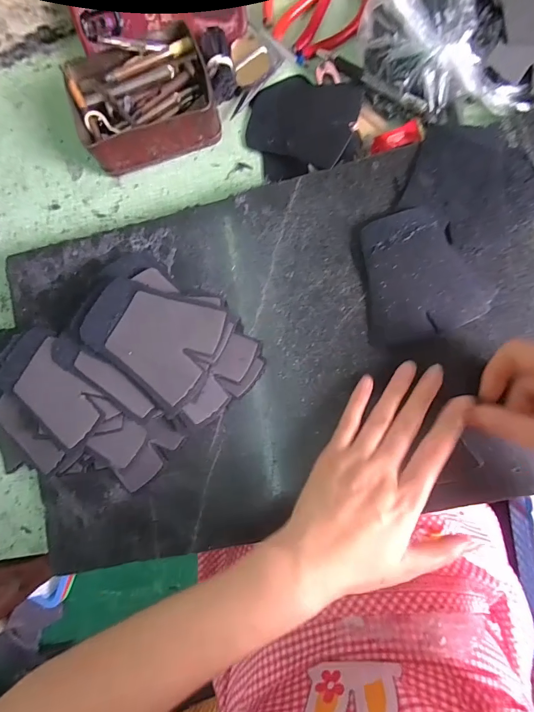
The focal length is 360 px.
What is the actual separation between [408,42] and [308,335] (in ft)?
0.821

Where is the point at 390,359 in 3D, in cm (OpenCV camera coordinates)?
(10.0, 0.3, 29.0)

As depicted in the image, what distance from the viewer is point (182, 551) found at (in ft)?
1.002

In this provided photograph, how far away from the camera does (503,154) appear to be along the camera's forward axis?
0.955ft

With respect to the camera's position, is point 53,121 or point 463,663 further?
point 53,121

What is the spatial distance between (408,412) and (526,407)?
0.079 meters

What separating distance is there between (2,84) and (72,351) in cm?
33.7

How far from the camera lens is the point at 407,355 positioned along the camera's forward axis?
0.940ft

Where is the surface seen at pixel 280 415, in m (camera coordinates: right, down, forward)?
(0.011, 0.050, 0.303)

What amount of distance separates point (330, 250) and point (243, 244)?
0.076 meters

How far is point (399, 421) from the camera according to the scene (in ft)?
0.885

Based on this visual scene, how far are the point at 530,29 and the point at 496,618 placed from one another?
0.515 m

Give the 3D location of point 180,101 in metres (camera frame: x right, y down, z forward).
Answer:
(-0.080, -0.236, 0.332)

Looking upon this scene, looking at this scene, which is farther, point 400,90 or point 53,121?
point 53,121

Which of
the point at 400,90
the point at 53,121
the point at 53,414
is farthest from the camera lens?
the point at 53,121

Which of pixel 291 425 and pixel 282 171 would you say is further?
pixel 282 171

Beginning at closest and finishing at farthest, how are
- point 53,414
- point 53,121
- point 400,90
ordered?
point 53,414 → point 400,90 → point 53,121

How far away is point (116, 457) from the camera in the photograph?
0.971 ft

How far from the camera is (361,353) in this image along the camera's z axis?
297 millimetres

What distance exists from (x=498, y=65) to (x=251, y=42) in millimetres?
220

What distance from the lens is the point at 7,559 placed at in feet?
1.146

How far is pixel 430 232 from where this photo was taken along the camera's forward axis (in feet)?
0.950

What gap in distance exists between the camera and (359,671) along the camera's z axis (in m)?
0.261
